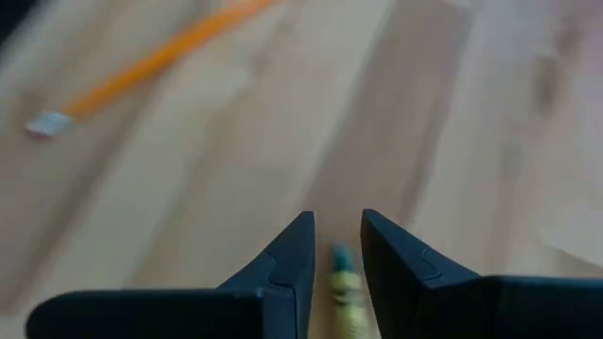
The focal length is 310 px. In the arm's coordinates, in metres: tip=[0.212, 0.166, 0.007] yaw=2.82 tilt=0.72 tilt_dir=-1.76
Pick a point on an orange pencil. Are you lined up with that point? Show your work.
Orange pencil: at (51, 122)
Spot straight below the gripper: (337, 232)
Error right in the picture ≈ -0.144 m
Error up in the picture ≈ 0.056 m
Picture right, in the arm's axes = (cos(yaw), sin(yaw)) = (cos(2.82), sin(2.82)) = (-0.949, 0.316)
Picture up, in the arm's axes = (-sin(yaw), cos(yaw)) = (-0.316, -0.949)
Move = error right × picture right + error up × picture up = -0.144 × (-0.949, 0.316) + 0.056 × (-0.316, -0.949) = (0.119, -0.099) m
New position = tip + move = (0.212, 0.166) + (0.119, -0.099) = (0.331, 0.067) m
Distance to move = √(0.119² + (-0.099)²) = 0.155 m
Lined up (within 0.02 m)? 0.155 ≥ 0.02, so no
